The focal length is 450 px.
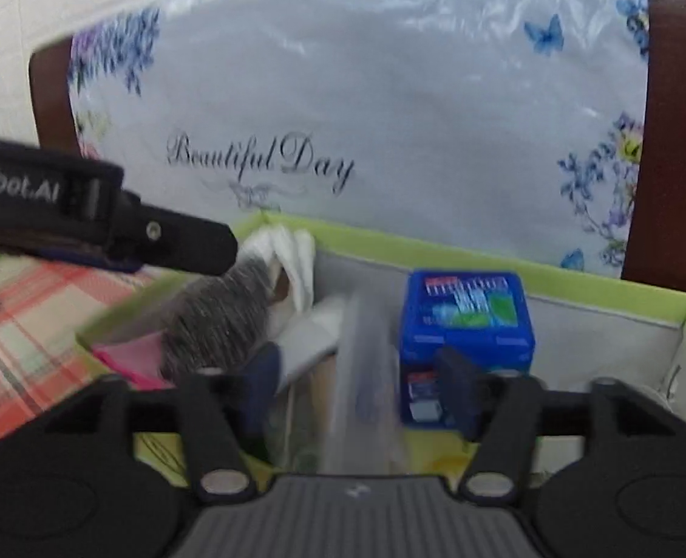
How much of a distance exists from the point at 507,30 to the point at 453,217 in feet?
0.340

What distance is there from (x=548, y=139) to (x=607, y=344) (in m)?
0.114

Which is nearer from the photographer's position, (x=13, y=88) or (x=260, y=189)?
(x=260, y=189)

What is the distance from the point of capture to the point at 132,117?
1.115 ft

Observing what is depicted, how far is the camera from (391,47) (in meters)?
0.210

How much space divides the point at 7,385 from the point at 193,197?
226 millimetres

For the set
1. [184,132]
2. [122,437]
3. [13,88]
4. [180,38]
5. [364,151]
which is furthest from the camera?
[13,88]

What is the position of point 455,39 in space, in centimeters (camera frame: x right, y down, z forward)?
(5.4, -11.5, 19.2)

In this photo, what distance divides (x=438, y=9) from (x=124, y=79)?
0.273 m

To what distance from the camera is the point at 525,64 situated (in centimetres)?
18.1

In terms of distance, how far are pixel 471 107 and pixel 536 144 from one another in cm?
3.7

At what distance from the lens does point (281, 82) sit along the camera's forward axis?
25.4 centimetres

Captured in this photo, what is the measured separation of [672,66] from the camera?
145 mm

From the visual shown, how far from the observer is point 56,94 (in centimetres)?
40.9

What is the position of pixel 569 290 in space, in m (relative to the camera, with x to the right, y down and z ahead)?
(0.116, 0.008, 0.213)

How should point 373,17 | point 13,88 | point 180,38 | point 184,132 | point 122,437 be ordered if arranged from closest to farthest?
point 122,437, point 373,17, point 180,38, point 184,132, point 13,88

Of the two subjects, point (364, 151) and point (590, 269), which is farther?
point (364, 151)

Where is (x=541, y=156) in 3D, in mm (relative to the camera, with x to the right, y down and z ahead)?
(96, -58, 199)

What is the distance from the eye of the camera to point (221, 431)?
0.074m

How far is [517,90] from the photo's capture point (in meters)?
0.189

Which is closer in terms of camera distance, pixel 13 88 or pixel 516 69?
pixel 516 69

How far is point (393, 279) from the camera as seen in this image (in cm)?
27.0

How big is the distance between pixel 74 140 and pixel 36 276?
0.531ft
